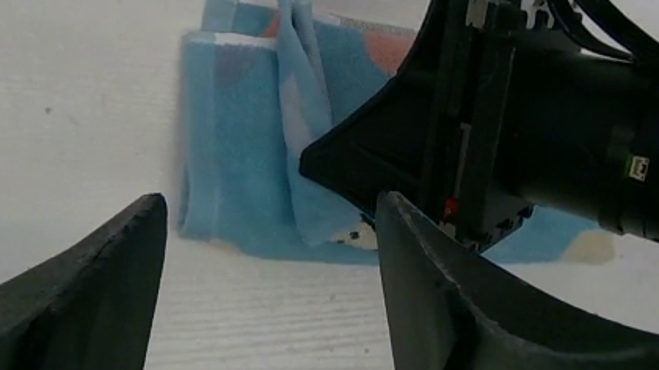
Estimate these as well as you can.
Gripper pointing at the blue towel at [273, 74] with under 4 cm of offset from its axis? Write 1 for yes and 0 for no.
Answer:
0
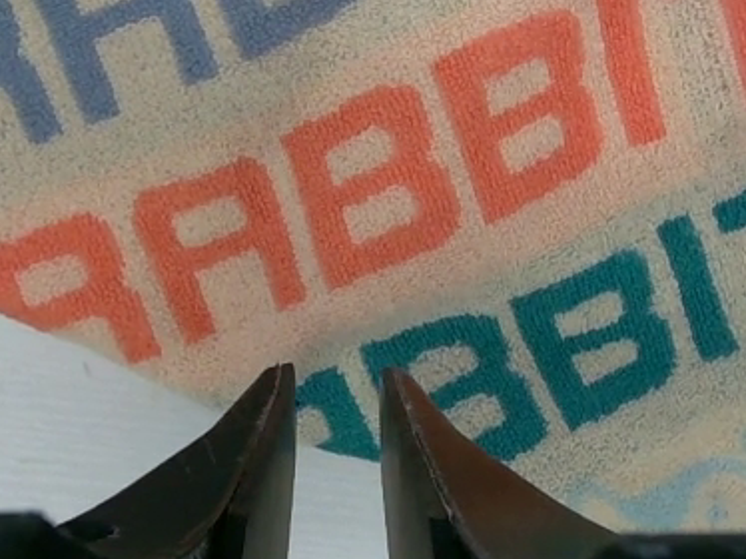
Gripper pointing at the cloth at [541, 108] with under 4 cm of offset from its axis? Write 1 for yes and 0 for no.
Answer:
0
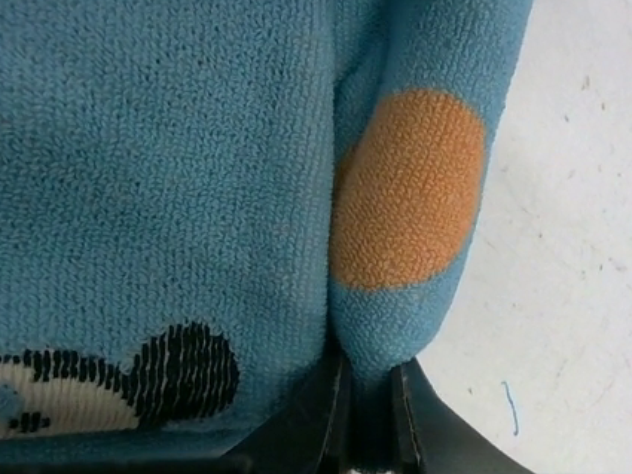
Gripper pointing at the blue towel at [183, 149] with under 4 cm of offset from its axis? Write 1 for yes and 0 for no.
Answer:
0
